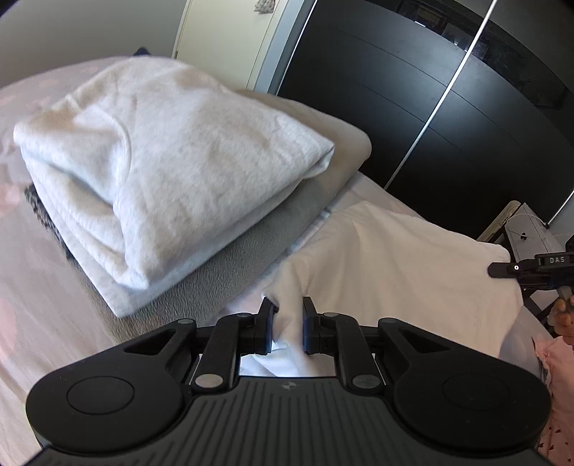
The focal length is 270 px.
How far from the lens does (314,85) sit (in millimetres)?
1343

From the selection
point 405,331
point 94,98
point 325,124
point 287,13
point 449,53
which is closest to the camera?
point 405,331

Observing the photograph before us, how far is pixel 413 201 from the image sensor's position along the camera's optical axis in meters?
1.430

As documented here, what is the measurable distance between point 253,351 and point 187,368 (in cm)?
2.9

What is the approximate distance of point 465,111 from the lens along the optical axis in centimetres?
100.3

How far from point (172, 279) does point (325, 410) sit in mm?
139

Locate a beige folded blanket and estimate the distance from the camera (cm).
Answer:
(323, 186), 32.8 cm

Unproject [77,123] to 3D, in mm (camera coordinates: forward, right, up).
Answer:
(139, -157, 89)

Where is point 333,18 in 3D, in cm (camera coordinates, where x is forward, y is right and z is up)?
(104.9, 24.1, 119.3)

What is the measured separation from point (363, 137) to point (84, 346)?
524 mm

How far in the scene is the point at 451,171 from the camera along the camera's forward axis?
121.1cm

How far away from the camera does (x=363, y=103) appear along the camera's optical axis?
4.177ft

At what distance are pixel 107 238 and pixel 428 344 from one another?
0.166m

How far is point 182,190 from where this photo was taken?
0.135 m

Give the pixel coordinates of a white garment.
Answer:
[394, 258]

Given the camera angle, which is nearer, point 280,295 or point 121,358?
point 121,358

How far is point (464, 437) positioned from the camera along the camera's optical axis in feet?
0.117

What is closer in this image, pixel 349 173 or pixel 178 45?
pixel 349 173

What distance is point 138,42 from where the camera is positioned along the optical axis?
1.182 metres
